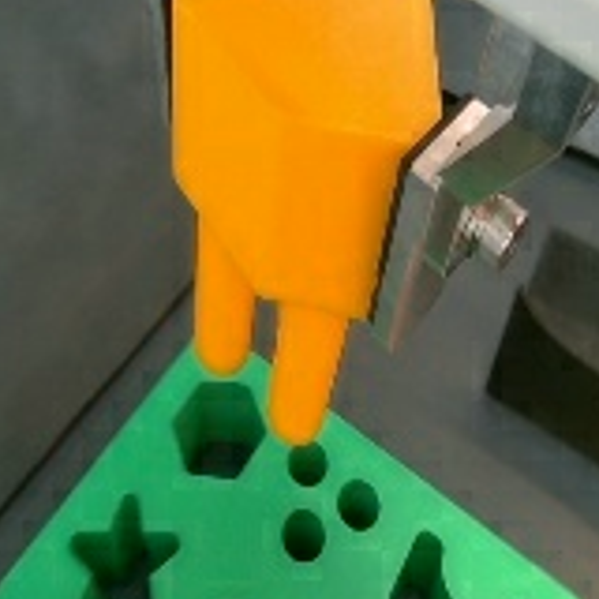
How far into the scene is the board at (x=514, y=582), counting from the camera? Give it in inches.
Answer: I'd estimate 11.3in.
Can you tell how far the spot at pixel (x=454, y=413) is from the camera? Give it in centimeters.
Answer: Estimated at 39.6cm.
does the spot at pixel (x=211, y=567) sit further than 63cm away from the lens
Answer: nope
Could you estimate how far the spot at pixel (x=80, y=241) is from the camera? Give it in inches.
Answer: Depth: 15.3in.
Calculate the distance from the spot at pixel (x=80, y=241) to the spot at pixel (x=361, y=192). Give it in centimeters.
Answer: Looks like 30.9cm.
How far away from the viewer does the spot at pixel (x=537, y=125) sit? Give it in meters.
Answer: Around 0.098m.
